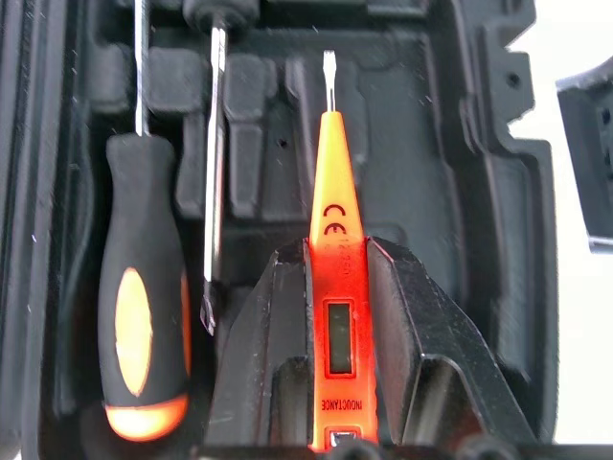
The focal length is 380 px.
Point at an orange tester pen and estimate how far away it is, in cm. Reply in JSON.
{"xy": [332, 279], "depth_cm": 9.3}
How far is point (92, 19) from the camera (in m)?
0.113
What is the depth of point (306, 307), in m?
0.070
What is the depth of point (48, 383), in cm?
9.6
